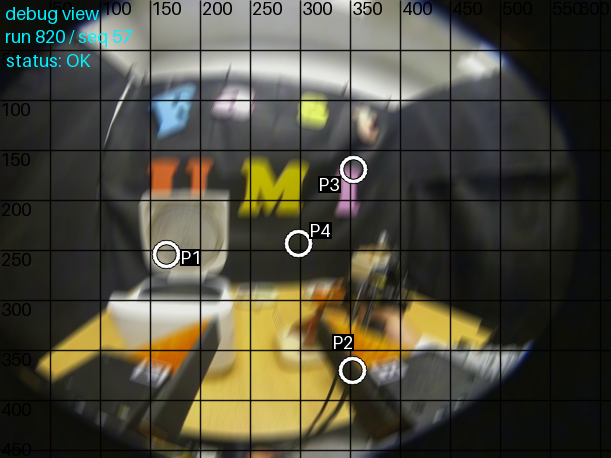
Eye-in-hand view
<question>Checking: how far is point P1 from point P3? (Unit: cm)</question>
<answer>99.9</answer>
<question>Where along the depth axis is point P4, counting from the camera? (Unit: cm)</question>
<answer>105.1</answer>
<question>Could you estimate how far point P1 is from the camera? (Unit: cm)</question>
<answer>43.1</answer>
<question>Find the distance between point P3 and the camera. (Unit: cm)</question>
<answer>108.6</answer>
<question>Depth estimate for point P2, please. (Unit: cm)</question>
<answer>7.8</answer>
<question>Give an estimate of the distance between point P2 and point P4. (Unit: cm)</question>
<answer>97.6</answer>
